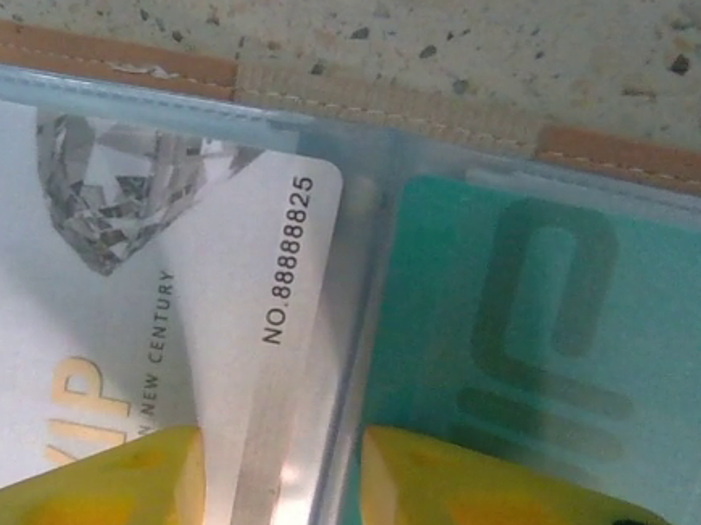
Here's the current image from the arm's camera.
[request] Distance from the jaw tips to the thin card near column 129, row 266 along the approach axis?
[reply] 0.9 cm
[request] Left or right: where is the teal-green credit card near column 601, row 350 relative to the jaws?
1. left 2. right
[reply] 2
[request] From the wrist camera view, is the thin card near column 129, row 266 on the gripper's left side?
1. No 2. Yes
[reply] 2
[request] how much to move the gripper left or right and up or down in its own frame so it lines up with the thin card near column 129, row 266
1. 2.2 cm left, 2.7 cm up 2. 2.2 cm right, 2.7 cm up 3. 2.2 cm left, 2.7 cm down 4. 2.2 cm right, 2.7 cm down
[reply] 1
